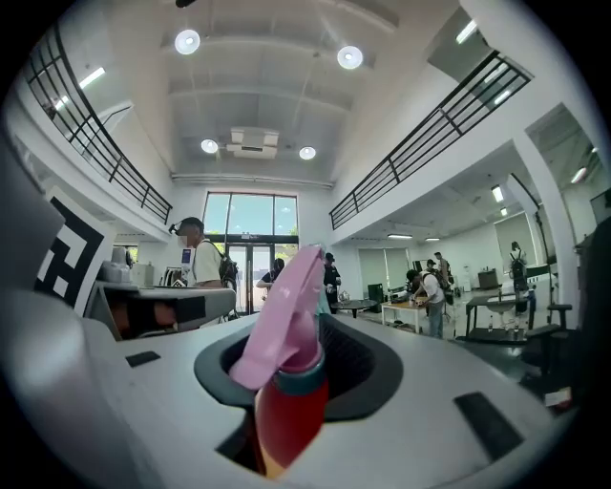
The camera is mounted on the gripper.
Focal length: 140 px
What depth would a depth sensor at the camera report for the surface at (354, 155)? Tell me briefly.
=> 2.87 m.
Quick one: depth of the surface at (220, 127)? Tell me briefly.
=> Around 2.52 m.
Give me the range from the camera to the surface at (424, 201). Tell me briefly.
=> Approximately 1.82 m.
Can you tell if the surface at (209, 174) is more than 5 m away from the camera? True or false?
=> false
